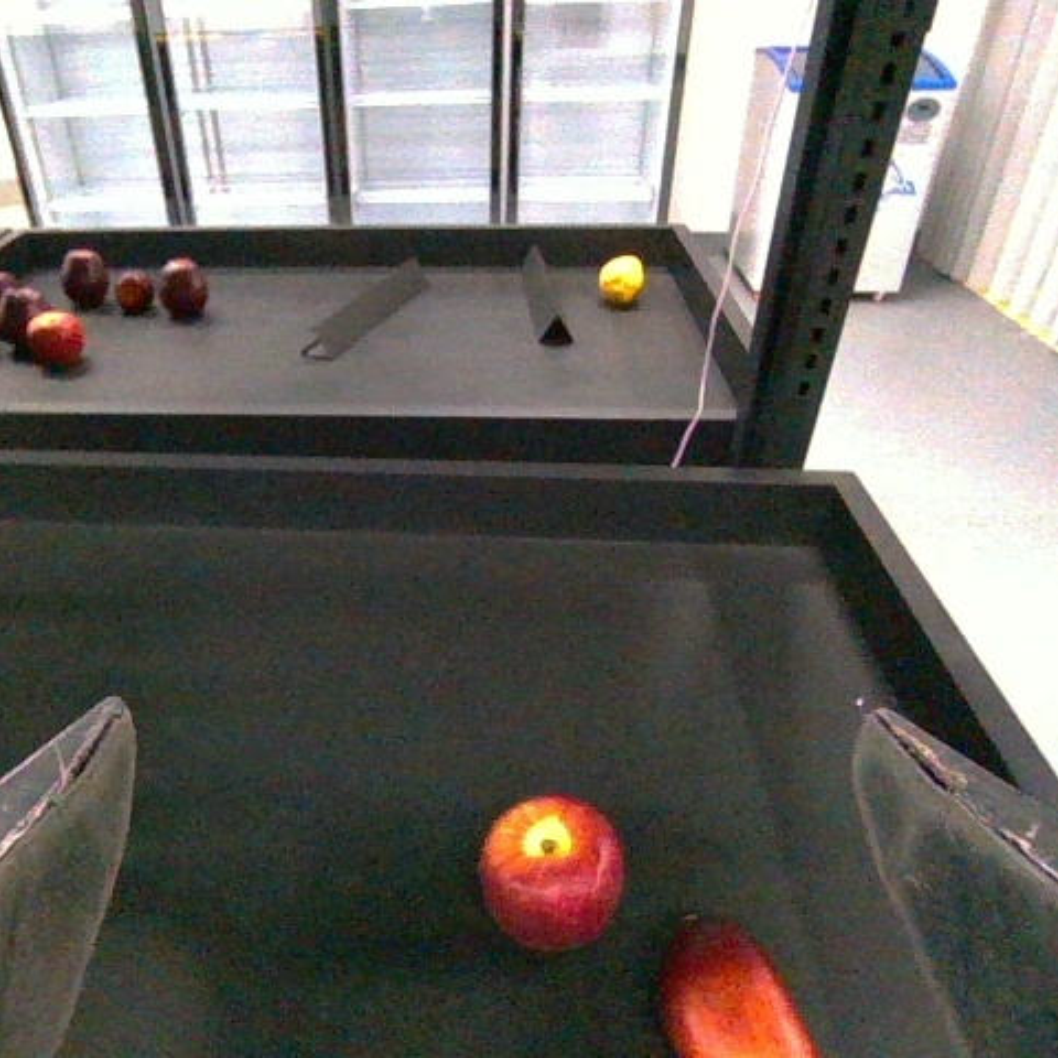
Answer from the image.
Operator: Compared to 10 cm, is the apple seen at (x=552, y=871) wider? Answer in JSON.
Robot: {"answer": false}
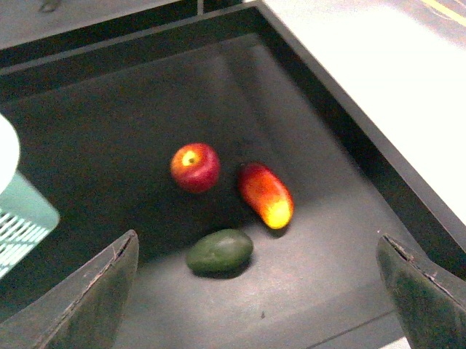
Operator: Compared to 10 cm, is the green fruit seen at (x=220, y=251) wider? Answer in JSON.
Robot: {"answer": false}
